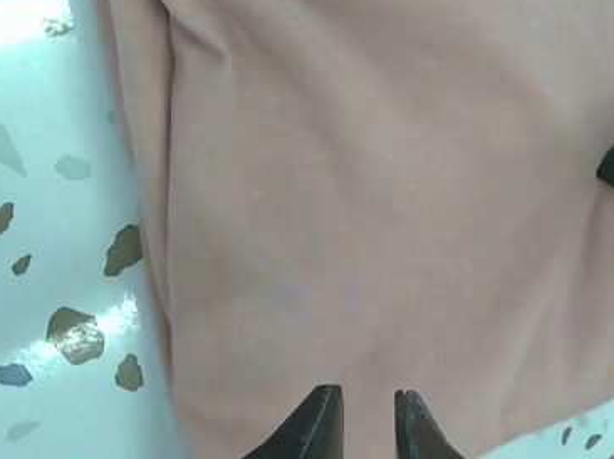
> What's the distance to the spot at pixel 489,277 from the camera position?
249 millimeters
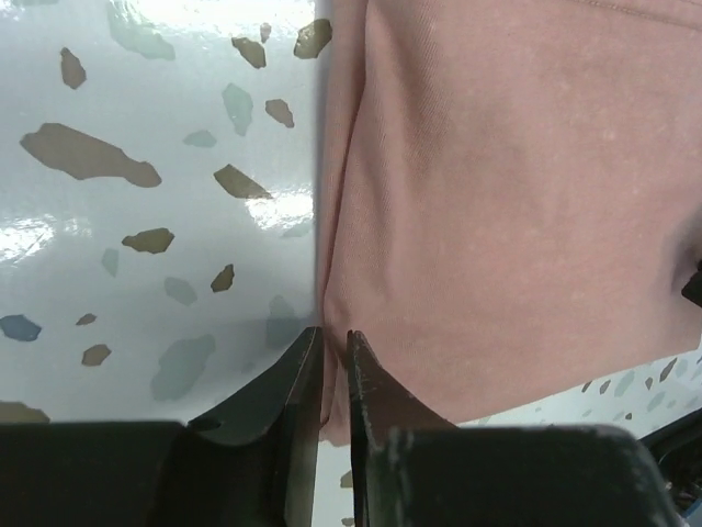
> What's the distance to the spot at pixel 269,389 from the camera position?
91 millimeters
